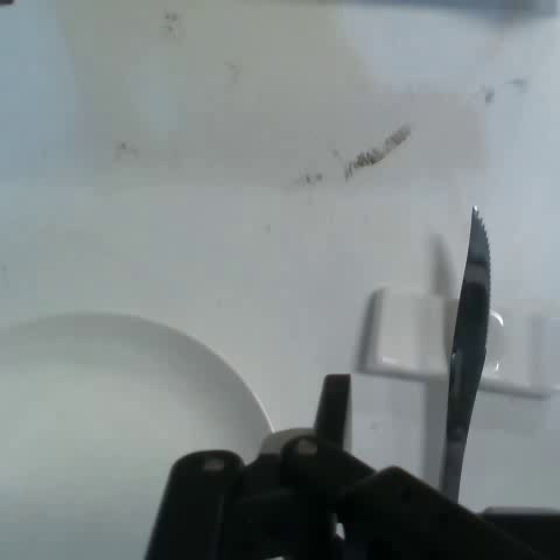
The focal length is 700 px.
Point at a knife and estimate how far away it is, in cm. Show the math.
Position in the image: (467, 338)
Opposite edges: (452, 353), (484, 357)
Apparent size = √((484 - 452)² + (357 - 353)²) = 32 px
Physical size ≈ 1.6 cm
Distance from the camera = focal length × physical size / apparent size = 700 × 1.6 / 32 = 35.0 cm
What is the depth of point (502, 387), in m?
0.35
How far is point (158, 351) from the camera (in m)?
0.32
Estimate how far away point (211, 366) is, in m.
0.32
